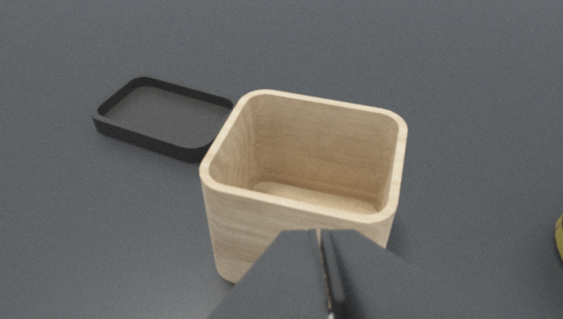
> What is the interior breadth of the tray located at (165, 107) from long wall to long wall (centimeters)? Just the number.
4.9
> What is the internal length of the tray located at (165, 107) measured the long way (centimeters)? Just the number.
8.0
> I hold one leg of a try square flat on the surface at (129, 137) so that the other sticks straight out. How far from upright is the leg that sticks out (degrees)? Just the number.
90
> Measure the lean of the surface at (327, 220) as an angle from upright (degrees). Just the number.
0
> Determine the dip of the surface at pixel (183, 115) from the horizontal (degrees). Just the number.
0
